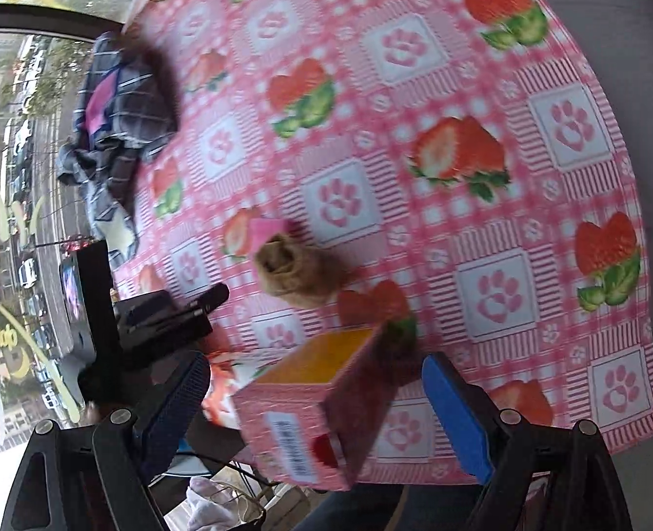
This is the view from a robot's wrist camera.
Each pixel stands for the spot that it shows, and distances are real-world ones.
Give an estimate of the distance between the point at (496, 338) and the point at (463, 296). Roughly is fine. 5 cm
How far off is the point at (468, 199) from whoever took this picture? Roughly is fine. 24 cm
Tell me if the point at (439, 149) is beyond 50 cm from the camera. nope
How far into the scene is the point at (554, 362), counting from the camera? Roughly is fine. 21 cm
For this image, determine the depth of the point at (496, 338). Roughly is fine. 24 cm
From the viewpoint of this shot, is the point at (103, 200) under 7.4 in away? nope
